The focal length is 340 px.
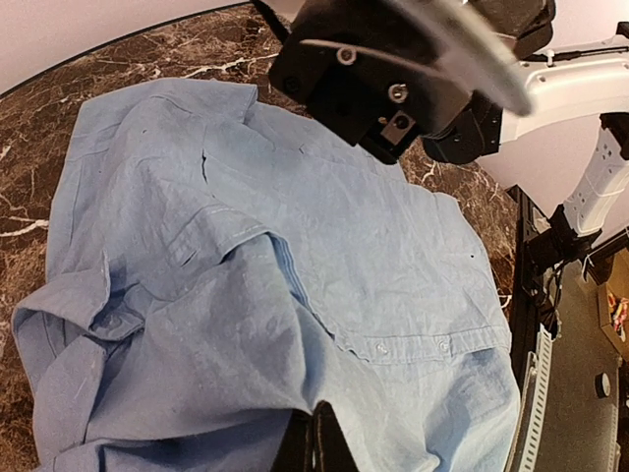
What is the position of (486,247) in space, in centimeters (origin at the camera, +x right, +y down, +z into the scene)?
(28.8, 1.6, 48.5)

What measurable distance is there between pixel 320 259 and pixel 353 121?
8.43 inches

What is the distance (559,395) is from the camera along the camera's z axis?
39.8 cm

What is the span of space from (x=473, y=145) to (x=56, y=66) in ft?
1.579

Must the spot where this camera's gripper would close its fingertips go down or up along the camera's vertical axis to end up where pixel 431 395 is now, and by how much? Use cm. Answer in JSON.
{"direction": "down", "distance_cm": 11.1}

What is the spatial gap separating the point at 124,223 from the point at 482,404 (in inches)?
14.88

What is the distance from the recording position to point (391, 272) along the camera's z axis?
0.371 metres

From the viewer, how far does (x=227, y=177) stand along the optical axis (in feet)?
1.008

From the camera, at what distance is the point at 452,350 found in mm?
348

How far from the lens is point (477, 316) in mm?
386

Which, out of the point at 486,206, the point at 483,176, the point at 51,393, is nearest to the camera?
the point at 51,393

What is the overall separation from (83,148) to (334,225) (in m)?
0.279

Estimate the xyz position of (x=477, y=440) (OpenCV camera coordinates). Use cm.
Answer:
(17.5, 20.7, 27.1)

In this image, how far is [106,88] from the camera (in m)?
0.332

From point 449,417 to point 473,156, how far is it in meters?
0.257

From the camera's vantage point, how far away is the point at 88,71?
33.4cm

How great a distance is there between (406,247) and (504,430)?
247 millimetres

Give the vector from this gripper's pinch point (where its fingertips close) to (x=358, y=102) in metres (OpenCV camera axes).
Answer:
(0.018, -0.106, 0.031)

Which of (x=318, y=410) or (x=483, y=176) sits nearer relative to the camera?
(x=318, y=410)

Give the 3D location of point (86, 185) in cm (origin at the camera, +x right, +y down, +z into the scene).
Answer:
(-19.8, -4.7, 25.9)

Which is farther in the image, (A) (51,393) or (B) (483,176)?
(B) (483,176)

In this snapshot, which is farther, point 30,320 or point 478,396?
point 478,396

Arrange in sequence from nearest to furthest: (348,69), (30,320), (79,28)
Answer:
(348,69) < (30,320) < (79,28)

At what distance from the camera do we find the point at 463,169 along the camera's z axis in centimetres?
57.2

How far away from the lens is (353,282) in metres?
0.342

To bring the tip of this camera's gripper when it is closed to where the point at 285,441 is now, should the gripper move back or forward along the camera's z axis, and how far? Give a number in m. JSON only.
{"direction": "back", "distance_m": 0.023}

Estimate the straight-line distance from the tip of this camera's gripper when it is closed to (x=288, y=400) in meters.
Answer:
0.011
